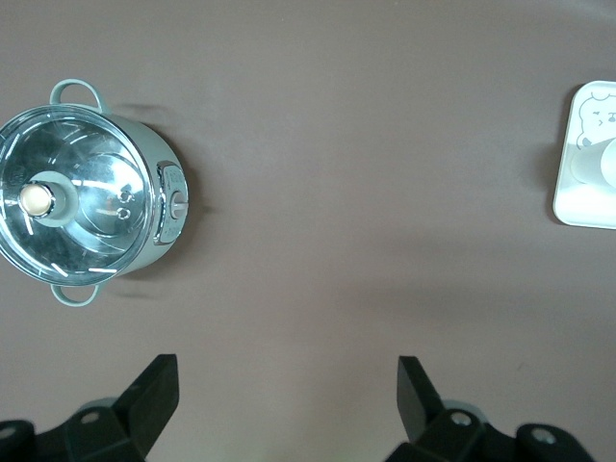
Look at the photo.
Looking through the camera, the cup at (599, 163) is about 20.3in away.
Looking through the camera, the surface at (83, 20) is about 23.1in away.
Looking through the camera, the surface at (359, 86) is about 23.0in away.
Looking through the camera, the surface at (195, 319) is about 25.4in away.
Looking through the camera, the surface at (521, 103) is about 22.7in away.
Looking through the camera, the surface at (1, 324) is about 26.0in away.
